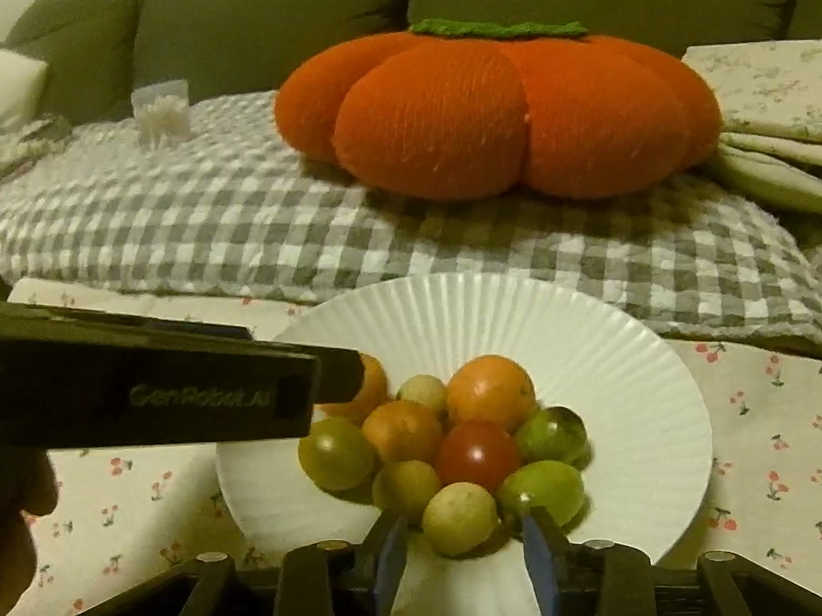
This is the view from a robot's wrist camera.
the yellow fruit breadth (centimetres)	2.8
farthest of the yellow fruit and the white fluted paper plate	white fluted paper plate
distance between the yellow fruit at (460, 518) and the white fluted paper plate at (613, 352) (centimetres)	12.7
